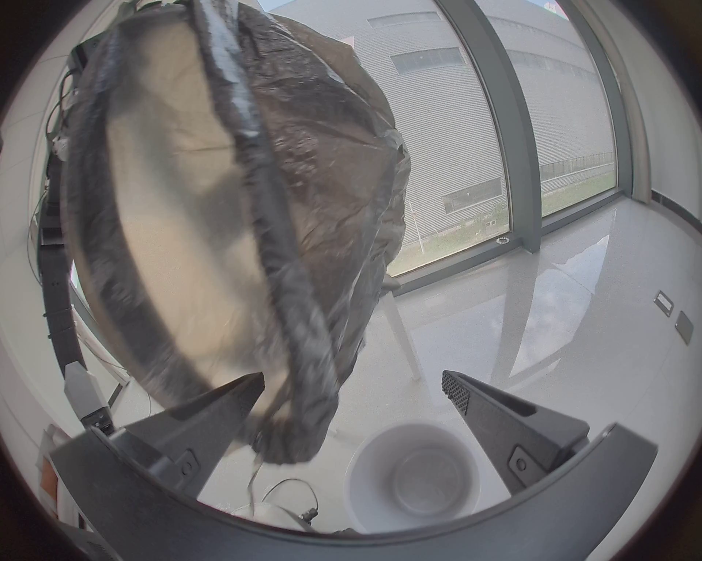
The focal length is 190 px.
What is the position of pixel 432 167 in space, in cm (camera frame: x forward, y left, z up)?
(69.8, -35.3, 49.2)

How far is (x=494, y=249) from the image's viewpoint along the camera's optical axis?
0.785 metres

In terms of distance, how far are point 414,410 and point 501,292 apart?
0.579 meters

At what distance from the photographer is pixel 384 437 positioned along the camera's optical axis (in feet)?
0.951

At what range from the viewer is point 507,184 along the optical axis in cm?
69.5

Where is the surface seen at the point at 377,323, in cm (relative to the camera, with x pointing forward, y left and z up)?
(84.9, -12.4, -19.0)

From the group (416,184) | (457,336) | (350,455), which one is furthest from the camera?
(416,184)

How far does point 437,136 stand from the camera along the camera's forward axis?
62.8 centimetres

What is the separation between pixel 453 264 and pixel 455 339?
384mm

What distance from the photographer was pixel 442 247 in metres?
0.878

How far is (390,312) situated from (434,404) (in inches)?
13.44

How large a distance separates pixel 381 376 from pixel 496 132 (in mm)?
1165

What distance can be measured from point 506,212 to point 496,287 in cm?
43.0

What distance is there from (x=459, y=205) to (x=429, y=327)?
22.75 inches

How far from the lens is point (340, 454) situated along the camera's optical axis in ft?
1.468

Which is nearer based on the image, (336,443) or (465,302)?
(336,443)

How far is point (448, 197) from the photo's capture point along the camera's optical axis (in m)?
0.759

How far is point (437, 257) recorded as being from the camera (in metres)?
0.903

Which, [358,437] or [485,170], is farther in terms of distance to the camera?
[485,170]

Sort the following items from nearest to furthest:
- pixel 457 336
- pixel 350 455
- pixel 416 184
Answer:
pixel 350 455 < pixel 457 336 < pixel 416 184

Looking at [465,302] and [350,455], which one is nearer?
[350,455]

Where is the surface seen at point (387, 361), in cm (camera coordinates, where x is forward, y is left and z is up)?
(66.8, -13.8, -29.7)

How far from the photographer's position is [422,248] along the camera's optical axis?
88.4cm
